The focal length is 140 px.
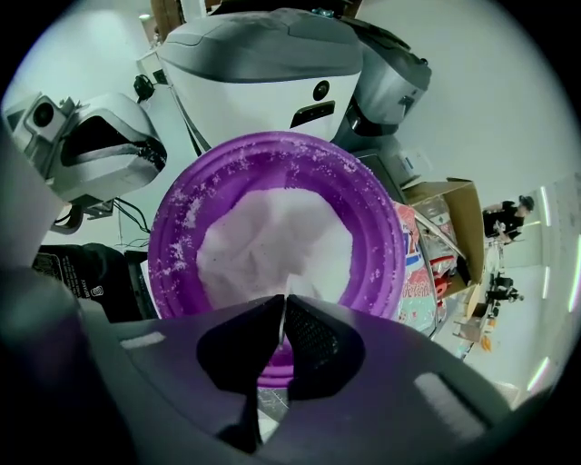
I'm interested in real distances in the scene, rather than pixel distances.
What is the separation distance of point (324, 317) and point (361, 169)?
9.8 cm

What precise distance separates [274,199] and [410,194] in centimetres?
96.2

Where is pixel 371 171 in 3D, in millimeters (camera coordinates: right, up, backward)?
(200, 137, -286)

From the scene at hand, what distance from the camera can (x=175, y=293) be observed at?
70mm

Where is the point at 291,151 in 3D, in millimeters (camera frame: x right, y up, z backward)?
(3, 57, -95)

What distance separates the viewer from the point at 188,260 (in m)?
0.090

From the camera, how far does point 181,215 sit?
7.9 centimetres

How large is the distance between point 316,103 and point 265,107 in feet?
0.448

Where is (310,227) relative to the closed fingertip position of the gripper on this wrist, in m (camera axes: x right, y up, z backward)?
(0.030, 0.054, -0.036)

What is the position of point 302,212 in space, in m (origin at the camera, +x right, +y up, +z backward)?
(0.015, 0.016, -0.145)

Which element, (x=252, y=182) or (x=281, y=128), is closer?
(x=252, y=182)

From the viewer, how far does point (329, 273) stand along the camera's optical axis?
0.434ft

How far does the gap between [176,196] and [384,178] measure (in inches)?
15.31

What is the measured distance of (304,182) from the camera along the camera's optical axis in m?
0.131

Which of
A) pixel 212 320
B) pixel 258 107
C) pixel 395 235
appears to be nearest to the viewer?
pixel 212 320

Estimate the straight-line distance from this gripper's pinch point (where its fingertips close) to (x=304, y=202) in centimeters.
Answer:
9.3

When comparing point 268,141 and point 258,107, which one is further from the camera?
point 258,107

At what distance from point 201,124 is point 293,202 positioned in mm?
359

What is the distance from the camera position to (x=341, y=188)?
0.363 ft

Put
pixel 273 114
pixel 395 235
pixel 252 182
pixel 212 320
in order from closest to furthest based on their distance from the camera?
pixel 212 320
pixel 395 235
pixel 252 182
pixel 273 114

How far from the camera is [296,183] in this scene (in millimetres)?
137

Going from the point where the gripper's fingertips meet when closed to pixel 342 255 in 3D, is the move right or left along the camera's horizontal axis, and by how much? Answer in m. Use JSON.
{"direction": "right", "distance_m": 0.063}

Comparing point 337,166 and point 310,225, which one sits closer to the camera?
point 337,166

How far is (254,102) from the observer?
20.3 cm

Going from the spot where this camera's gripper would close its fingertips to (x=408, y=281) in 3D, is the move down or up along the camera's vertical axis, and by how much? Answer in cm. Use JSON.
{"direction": "down", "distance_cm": 3.6}

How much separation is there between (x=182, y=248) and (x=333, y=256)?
134 millimetres

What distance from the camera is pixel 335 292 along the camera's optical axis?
0.412ft
